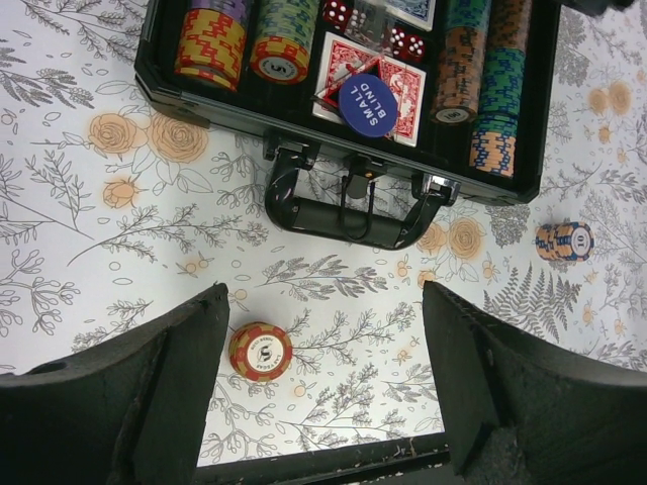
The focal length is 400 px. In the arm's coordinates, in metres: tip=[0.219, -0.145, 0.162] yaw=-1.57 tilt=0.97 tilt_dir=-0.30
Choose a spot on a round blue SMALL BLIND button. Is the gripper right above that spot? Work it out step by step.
Round blue SMALL BLIND button: at (367, 101)
Where the gripper would land: (242, 278)
Gap right in the picture ≈ 0.078 m
Gap up in the picture ≈ 0.128 m
Picture right, in the arm's axes = (cos(yaw), sin(yaw)) = (cos(-1.57), sin(-1.57)) = (0.001, -1.000)
Picture up, in the arm's axes = (-sin(yaw), cos(yaw)) = (1.000, 0.001)
Move = gap right × picture right + gap up × picture up = 0.078 × (0.001, -1.000) + 0.128 × (1.000, 0.001) = (0.128, -0.078) m
Goal = tip + move = (0.219, -0.145) + (0.128, -0.078) = (0.347, -0.223) m
Distance to move = √(0.128² + (-0.078)²) = 0.150 m
Lined up (within 0.02 m)? 0.150 ≥ 0.02, so no
